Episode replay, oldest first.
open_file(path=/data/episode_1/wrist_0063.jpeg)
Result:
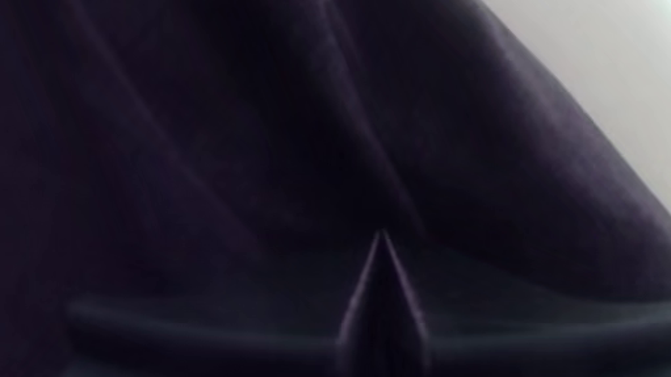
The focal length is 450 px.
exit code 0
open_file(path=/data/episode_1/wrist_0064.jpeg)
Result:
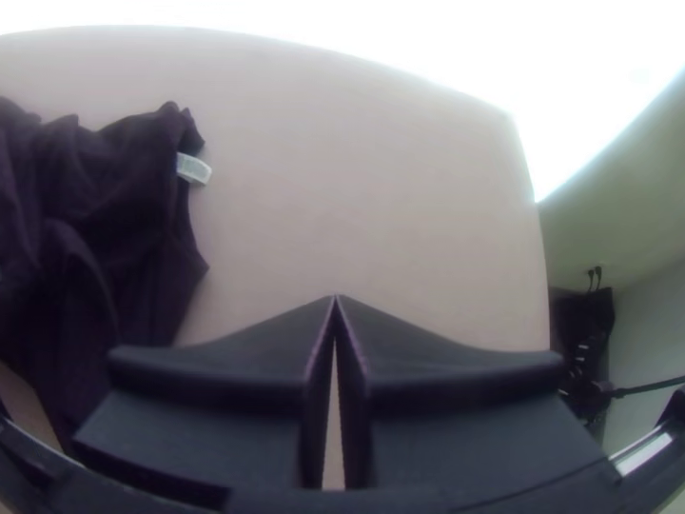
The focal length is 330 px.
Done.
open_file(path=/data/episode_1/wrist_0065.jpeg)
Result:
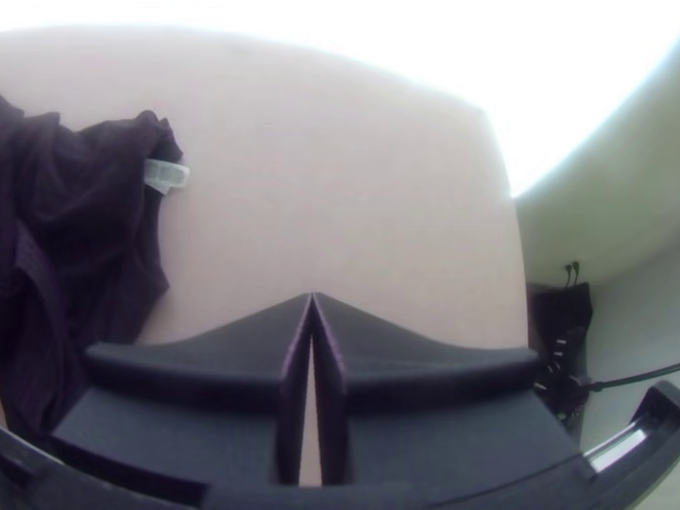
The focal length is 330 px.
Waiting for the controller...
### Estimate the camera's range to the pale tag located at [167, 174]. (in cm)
19.8 cm.

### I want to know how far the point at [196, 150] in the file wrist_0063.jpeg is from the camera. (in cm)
11.5 cm.

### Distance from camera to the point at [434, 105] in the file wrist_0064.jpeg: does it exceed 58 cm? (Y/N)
N.

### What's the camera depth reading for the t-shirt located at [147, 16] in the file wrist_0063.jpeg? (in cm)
11.5 cm.

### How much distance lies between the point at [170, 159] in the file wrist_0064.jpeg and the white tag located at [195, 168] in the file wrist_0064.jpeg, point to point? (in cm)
3.7 cm.

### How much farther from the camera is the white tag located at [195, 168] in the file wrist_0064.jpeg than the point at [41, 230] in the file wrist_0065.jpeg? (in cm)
8.4 cm.

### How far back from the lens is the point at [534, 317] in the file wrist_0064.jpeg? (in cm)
24.1 cm.

